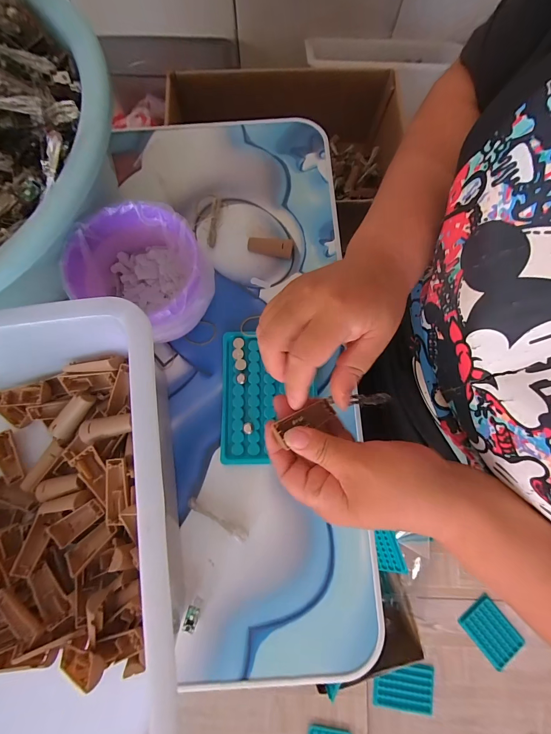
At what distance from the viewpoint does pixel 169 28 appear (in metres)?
0.850

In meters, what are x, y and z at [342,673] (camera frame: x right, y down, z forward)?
(0.057, 0.262, 0.272)

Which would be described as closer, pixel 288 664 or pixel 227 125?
pixel 288 664

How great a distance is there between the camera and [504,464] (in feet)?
0.664

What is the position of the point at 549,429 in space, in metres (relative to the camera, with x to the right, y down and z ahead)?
(0.146, 0.033, 0.169)

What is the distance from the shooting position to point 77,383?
0.950 feet

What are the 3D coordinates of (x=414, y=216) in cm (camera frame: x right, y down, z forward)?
(10.7, -11.6, 24.6)

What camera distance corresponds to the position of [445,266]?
0.220 m

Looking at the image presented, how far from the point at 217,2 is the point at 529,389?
1.134 m

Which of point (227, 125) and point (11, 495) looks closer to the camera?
point (11, 495)

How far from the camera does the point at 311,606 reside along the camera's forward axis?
28.3 cm

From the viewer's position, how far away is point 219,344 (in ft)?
1.093

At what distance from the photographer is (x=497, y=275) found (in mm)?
187

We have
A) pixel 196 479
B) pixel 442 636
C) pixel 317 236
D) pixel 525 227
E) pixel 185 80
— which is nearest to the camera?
pixel 525 227

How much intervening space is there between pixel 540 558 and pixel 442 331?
0.493 ft

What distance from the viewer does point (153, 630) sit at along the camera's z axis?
0.182 m

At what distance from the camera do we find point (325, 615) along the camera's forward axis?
0.923 ft

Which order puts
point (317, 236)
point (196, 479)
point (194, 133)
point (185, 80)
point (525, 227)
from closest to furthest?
point (525, 227) → point (196, 479) → point (317, 236) → point (194, 133) → point (185, 80)

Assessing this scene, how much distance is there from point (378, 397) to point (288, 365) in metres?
0.113

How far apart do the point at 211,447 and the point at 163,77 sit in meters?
1.100

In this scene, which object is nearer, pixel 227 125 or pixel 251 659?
pixel 251 659

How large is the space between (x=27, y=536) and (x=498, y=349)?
39.5 centimetres

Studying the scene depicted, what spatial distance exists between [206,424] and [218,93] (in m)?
0.612
